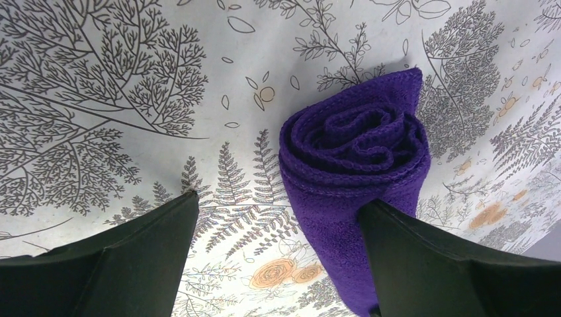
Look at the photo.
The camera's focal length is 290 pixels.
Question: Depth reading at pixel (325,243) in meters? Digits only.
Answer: 0.156

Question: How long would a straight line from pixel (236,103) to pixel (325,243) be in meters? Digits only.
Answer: 0.089

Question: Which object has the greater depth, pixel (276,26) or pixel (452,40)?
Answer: pixel (452,40)

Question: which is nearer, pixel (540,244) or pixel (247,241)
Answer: pixel (247,241)

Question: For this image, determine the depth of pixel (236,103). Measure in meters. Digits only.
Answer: 0.127

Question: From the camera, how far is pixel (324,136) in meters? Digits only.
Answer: 0.139

